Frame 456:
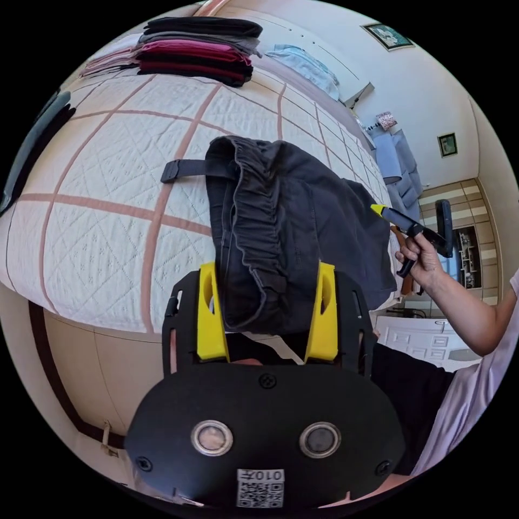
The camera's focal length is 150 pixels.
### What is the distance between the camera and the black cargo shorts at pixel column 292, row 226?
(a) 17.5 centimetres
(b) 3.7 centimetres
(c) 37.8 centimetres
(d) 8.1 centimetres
a

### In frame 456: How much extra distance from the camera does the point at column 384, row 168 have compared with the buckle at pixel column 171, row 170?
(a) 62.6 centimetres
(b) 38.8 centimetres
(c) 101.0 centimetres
c

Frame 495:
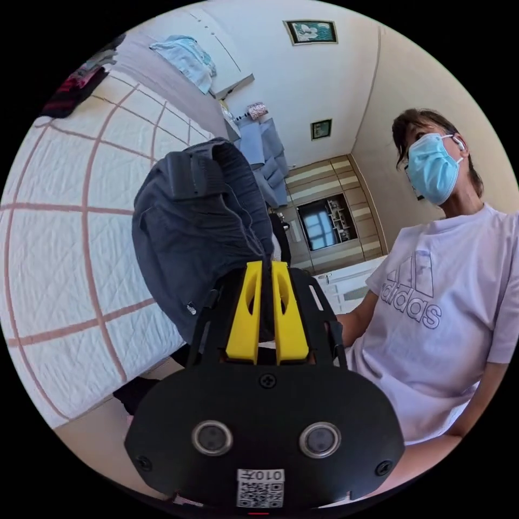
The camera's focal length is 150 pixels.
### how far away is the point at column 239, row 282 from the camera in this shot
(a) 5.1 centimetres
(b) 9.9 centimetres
b

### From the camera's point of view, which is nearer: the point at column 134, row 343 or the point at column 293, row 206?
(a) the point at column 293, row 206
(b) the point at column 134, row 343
b

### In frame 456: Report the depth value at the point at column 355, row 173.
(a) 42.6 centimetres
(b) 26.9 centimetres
a

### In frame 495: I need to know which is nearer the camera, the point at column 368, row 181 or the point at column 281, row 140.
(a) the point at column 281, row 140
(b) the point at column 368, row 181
a

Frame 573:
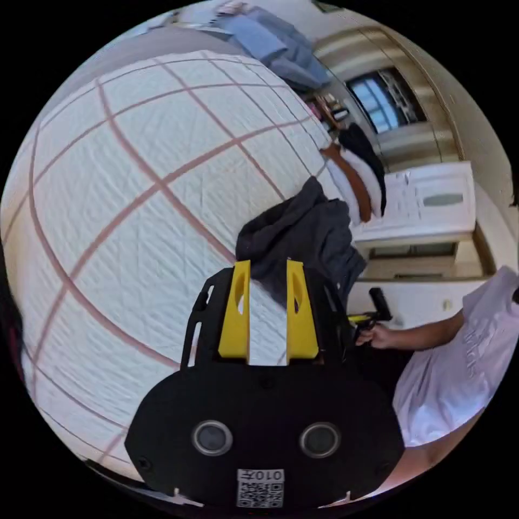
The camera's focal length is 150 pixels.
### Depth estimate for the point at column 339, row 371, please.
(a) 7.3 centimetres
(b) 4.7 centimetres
b

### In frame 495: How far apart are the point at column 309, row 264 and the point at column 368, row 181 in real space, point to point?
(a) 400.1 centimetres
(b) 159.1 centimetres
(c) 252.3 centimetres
c

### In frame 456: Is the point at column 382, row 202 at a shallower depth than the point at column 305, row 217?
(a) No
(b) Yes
a

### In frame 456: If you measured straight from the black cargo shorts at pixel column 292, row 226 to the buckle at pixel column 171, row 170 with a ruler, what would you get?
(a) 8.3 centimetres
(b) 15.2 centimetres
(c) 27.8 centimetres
b

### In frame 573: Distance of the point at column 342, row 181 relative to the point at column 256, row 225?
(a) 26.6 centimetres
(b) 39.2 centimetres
b

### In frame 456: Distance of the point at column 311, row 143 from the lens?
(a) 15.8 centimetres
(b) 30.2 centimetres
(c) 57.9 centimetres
b

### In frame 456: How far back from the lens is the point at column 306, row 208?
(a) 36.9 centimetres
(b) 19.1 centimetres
b

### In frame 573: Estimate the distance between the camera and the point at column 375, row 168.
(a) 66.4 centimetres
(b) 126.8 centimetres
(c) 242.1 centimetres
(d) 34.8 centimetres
d

